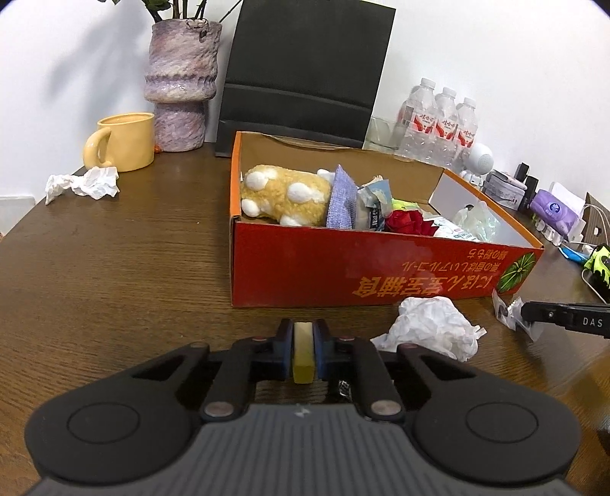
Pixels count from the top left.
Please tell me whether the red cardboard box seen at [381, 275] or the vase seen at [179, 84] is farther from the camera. vase
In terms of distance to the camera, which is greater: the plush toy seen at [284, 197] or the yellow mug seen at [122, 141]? yellow mug
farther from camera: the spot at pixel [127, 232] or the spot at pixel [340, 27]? spot at pixel [340, 27]
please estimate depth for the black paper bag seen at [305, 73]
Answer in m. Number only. 0.397
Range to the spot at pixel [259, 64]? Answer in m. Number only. 0.378
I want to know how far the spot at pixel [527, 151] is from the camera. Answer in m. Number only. 0.627
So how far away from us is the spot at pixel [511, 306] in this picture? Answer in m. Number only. 0.240
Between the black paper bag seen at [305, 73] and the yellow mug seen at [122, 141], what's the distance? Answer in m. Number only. 0.303
